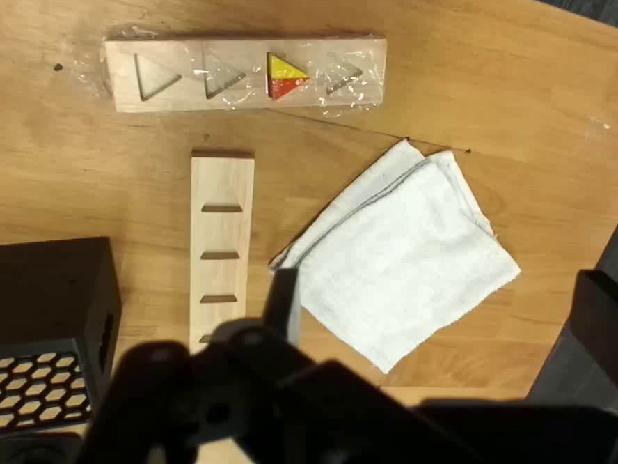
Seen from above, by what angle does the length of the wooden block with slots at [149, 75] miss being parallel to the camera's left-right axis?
1°.
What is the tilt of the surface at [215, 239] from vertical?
85°.
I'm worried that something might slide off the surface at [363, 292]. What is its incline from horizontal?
3°.
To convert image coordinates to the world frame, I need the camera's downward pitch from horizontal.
59°.
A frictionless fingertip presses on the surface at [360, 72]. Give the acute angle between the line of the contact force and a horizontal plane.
89°.
